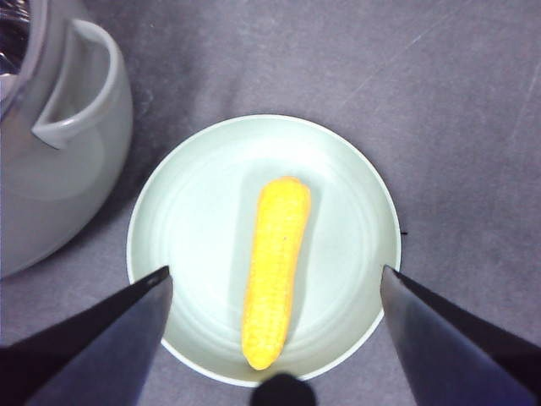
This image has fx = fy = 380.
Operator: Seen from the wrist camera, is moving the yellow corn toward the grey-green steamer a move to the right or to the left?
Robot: left
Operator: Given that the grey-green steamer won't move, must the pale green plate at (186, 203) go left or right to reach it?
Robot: left
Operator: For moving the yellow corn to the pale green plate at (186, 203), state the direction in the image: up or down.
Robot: up
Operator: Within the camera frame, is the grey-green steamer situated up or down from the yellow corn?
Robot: up
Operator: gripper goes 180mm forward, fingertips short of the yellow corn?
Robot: No
